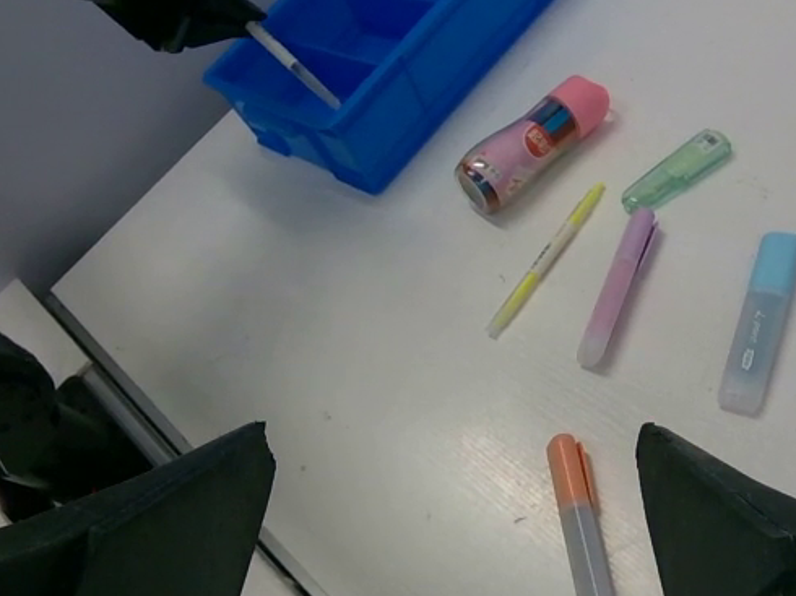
Input: Give the horizontal offset in the image from the fingertips to the orange marker @ (569, 462).
Output: right: 5.7 centimeters
Input: Estimate how far from the lens the green marker @ (707, 151) is.
Output: 44.2 centimeters
Input: need to line the fingers up with the purple marker @ (637, 241), which way, left or right?
Output: right
Input: How much more must the gripper move forward for its fingers to be level with the orange marker @ (569, 462)?
Output: 10.8 centimeters
Input: lateral offset of the green marker @ (707, 151) from the gripper fingers?
Output: right: 16.4 centimeters
Input: camera to the purple marker @ (637, 241) distance pls
Output: 41.9 centimeters
